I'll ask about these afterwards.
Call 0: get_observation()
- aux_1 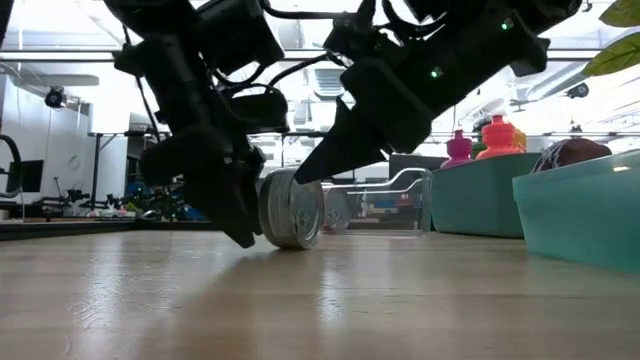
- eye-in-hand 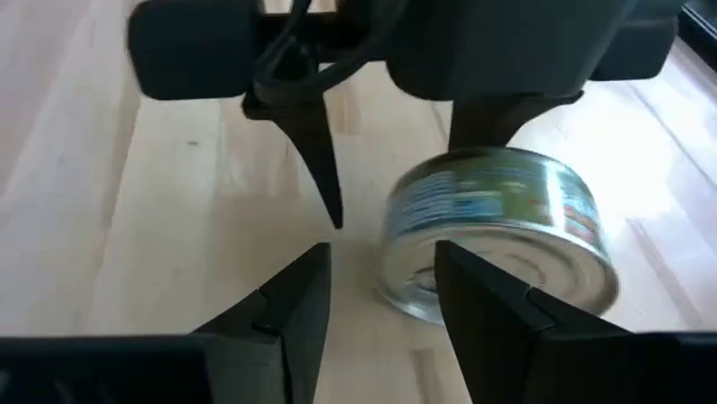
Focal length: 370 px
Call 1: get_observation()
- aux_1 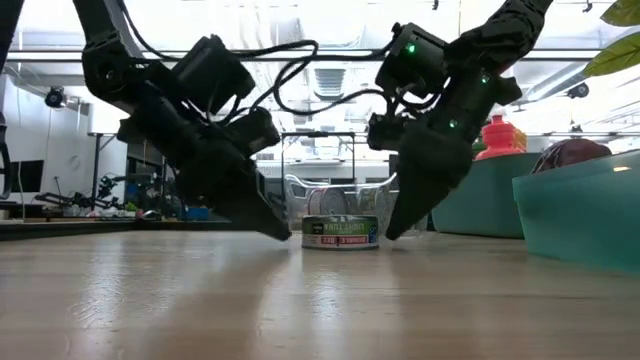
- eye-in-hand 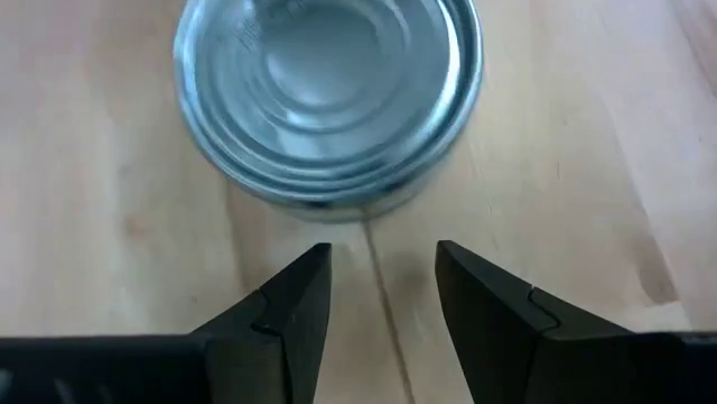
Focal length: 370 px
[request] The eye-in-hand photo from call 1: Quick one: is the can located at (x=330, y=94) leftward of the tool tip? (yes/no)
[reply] yes
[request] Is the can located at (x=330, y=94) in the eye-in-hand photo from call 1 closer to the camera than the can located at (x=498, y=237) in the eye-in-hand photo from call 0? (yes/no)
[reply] yes
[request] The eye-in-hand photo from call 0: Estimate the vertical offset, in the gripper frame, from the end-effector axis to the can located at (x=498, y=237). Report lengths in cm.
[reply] 0.4 centimeters up
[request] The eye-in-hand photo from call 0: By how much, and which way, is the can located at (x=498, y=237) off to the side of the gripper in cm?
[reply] 3.4 centimeters to the right
